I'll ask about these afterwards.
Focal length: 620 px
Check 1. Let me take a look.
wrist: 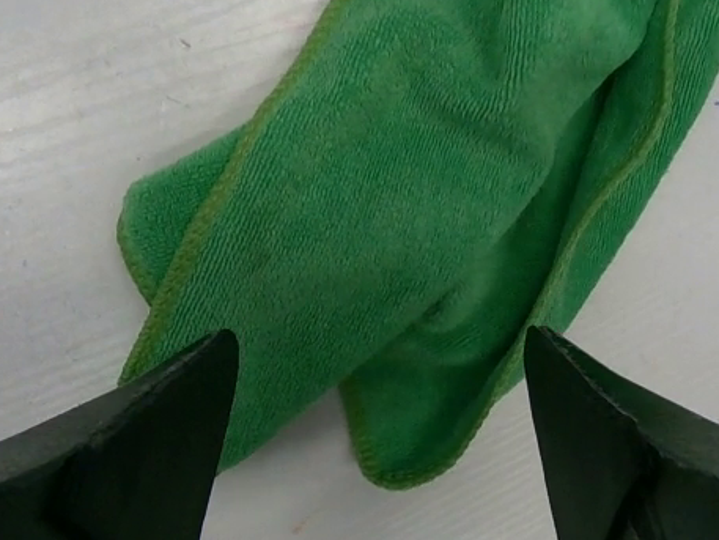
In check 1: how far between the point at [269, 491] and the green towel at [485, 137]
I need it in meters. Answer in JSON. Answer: {"estimate_m": 0.124}
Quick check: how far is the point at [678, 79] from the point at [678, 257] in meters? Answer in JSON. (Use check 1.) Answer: {"estimate_m": 0.065}
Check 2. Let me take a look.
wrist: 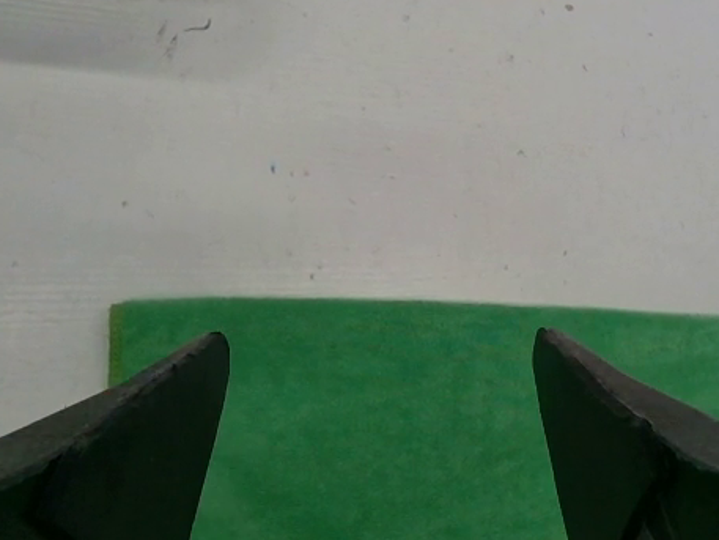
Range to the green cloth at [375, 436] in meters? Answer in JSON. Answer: {"estimate_m": 0.325}
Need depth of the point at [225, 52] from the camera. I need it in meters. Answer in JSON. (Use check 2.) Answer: {"estimate_m": 0.346}
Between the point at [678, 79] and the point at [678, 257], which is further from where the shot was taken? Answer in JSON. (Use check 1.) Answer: {"estimate": "point at [678, 257]"}
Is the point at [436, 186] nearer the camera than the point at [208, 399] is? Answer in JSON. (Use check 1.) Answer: {"estimate": false}
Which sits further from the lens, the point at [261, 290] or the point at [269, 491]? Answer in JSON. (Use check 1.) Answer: {"estimate": "point at [269, 491]"}
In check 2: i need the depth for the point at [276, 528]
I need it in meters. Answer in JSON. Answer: {"estimate_m": 0.307}
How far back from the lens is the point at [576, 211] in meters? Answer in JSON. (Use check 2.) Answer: {"estimate_m": 0.389}
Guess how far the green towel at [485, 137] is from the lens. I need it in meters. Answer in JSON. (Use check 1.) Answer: {"estimate_m": 0.167}
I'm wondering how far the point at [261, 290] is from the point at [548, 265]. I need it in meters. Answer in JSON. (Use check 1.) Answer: {"estimate_m": 0.088}
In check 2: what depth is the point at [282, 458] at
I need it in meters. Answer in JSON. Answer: {"estimate_m": 0.314}
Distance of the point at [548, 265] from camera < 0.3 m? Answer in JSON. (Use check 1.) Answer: {"estimate": true}
